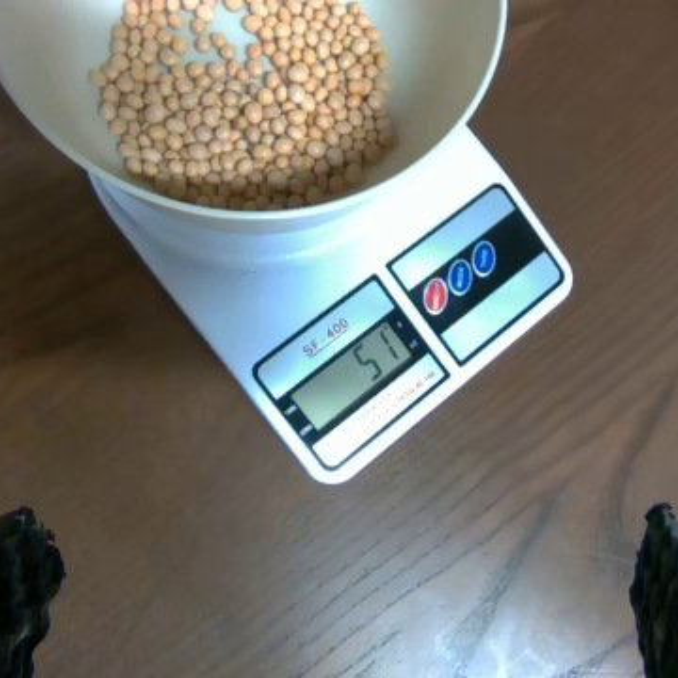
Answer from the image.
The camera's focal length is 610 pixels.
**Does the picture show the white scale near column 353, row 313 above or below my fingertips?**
In the picture, the white scale near column 353, row 313 is above the fingertips.

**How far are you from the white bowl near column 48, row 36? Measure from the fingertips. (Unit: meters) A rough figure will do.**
Approximately 0.21 meters.

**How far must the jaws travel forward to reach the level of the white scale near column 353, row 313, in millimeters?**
168 millimeters ahead.

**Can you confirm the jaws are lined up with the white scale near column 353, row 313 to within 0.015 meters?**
no

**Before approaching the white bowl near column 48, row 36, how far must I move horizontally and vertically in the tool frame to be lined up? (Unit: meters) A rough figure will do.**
Go 0.11 meters left and 0.07 meters up.

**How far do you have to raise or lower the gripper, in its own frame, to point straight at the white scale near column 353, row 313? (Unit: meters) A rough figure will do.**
You'd move 0.03 meters down.

